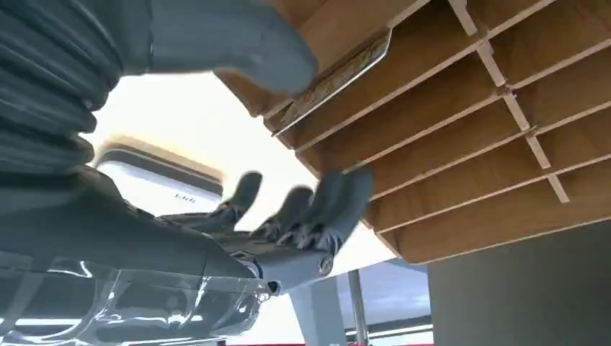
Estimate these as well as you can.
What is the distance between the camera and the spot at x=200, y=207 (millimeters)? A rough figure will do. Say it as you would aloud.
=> three hundred sixty millimetres
